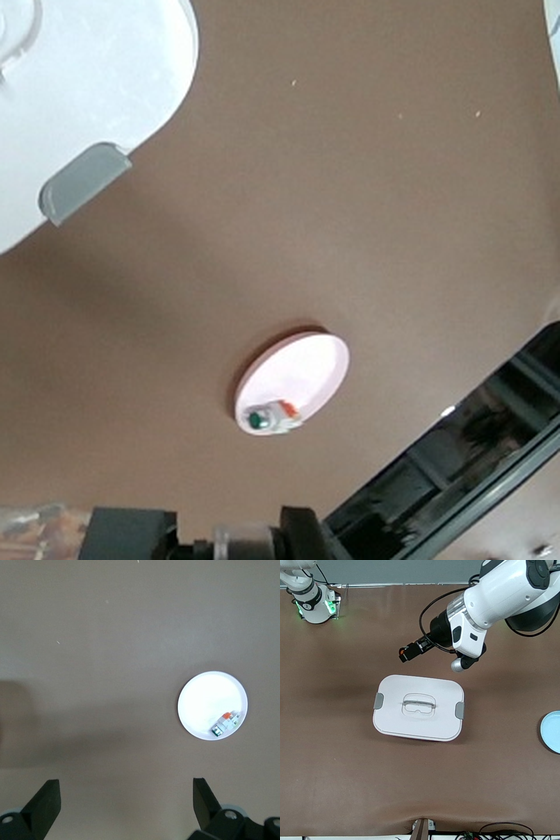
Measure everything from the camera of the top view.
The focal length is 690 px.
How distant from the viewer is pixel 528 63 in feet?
2.85

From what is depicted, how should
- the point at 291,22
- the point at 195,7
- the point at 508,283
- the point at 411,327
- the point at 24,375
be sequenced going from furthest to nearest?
1. the point at 508,283
2. the point at 411,327
3. the point at 24,375
4. the point at 291,22
5. the point at 195,7

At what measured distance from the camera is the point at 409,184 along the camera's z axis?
0.88 metres

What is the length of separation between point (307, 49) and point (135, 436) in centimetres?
50.4

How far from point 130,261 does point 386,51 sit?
33.5cm

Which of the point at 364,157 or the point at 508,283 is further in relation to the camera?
the point at 508,283

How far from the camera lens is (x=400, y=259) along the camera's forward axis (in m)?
0.96

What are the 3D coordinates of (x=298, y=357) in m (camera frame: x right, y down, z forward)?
(0.022, 0.104, 0.933)

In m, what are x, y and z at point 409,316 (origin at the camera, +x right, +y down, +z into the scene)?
(0.185, 0.054, 1.052)

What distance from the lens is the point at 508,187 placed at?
1.00 m

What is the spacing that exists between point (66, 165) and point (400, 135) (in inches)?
19.13

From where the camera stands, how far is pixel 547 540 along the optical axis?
89.88 inches

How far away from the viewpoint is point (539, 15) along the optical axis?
2.728ft

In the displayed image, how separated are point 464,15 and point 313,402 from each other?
53.7cm

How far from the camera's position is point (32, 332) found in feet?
2.21

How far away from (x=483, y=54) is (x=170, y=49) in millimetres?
507

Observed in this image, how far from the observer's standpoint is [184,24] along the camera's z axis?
413 mm

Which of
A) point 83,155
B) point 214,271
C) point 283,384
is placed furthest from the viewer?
point 283,384

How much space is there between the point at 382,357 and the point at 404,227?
0.799 feet

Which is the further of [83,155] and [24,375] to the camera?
[24,375]

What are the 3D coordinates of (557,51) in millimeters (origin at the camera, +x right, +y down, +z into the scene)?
(325, -273, 889)

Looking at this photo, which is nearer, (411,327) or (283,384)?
(283,384)

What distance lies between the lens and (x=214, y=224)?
0.73 meters
